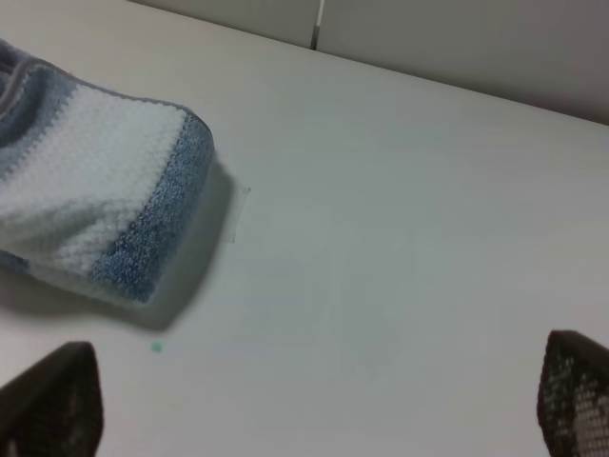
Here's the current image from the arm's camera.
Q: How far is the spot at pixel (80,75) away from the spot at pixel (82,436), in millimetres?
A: 533 millimetres
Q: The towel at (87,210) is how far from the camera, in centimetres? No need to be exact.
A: 38 centimetres
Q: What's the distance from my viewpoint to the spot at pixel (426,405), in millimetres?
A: 407 millimetres
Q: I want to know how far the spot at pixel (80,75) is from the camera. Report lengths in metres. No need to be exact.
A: 0.58 metres
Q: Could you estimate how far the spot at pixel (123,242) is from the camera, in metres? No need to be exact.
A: 0.39 metres
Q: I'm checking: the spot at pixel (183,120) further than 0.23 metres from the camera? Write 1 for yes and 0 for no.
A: 1
